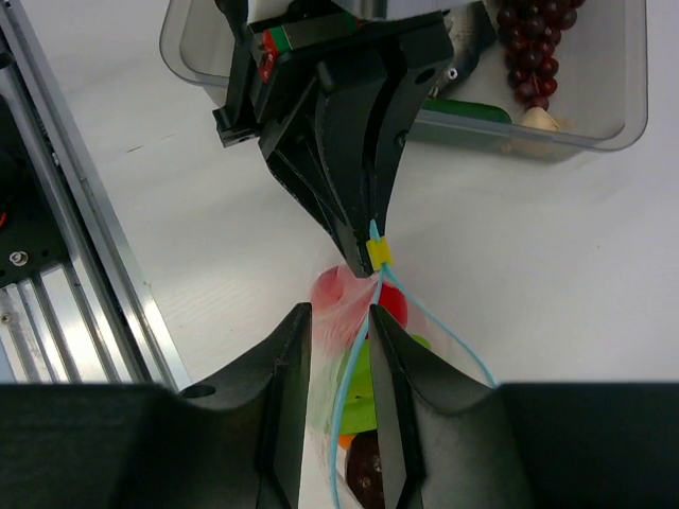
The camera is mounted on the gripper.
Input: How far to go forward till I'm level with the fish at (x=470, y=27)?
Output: 14.7 inches
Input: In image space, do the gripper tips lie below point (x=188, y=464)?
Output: no
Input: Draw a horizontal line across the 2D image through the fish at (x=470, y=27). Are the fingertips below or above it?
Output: below
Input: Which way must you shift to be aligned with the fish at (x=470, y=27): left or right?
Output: right
